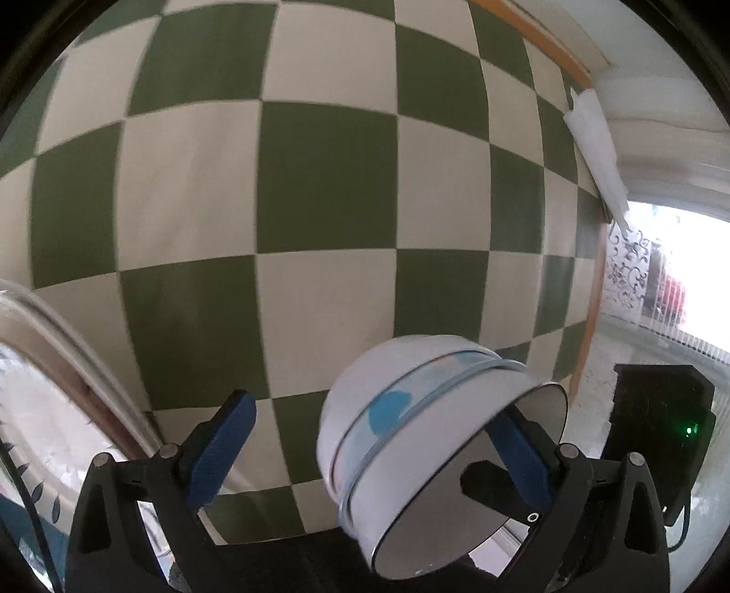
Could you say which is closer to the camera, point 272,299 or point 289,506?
point 272,299

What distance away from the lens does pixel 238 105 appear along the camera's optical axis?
0.097 m

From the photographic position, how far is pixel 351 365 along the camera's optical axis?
159mm

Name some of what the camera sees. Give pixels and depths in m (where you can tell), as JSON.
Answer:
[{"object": "green-and-white checked tablecloth", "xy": [320, 183], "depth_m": 0.126}, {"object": "folded white sheet", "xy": [593, 151]}]

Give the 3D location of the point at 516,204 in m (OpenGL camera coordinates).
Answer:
(0.113, 0.081, -0.182)

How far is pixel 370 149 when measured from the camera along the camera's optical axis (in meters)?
0.131

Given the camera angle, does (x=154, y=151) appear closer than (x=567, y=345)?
Yes

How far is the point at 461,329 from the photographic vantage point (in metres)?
0.189

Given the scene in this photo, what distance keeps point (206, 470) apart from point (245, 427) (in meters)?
0.031

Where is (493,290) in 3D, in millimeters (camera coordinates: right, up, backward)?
(92, 14, -193)

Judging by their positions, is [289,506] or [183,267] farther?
[289,506]

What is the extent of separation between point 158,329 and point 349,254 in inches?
4.23

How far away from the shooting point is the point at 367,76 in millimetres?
116

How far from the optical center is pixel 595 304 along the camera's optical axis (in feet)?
0.955

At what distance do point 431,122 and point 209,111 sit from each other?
0.124 meters

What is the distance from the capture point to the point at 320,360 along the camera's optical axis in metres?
0.152

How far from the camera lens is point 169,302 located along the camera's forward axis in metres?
0.111

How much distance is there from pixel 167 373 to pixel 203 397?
0.079 feet
